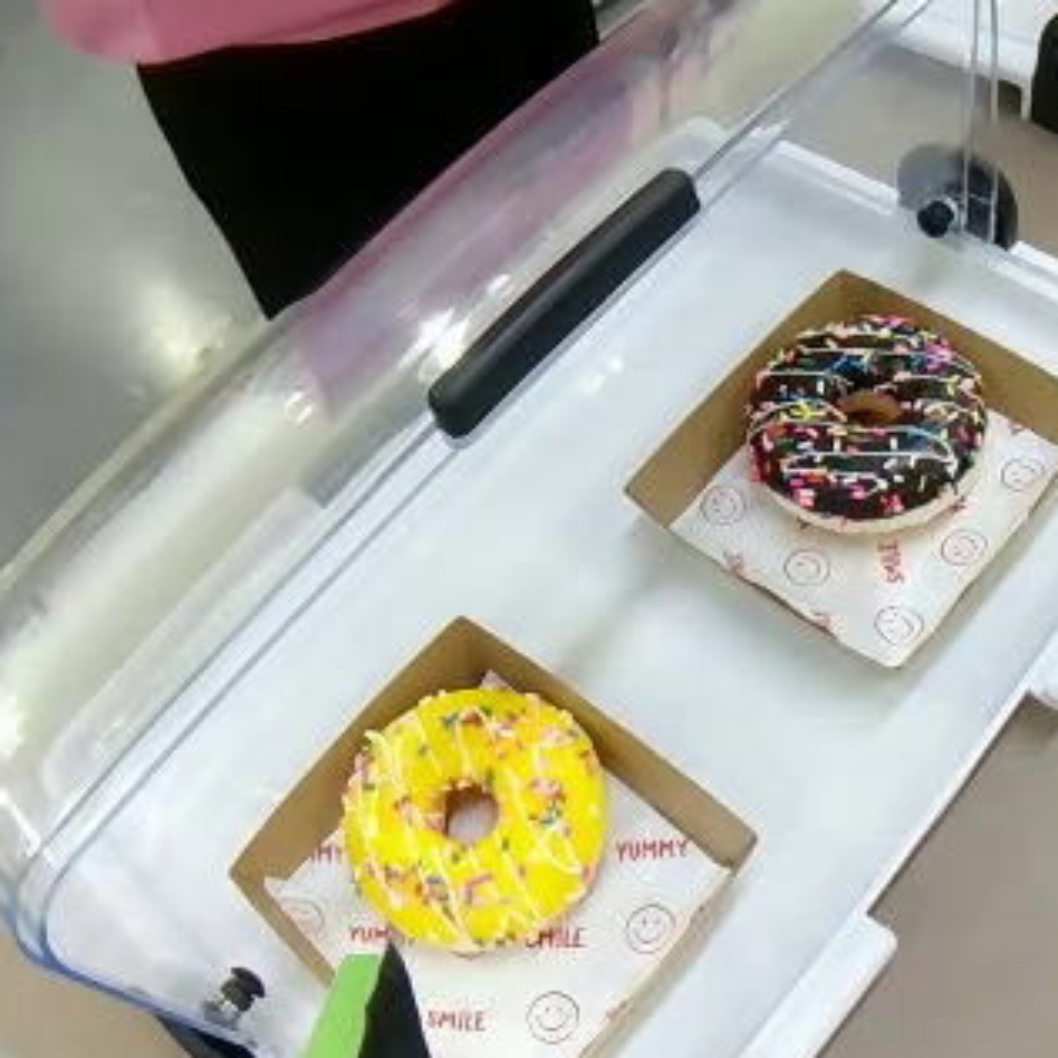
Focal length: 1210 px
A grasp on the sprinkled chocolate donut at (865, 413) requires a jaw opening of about 9.1 centimeters.
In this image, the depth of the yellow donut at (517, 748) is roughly 40.8 centimeters.
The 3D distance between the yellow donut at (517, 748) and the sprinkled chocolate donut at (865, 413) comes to 18.0 centimeters.
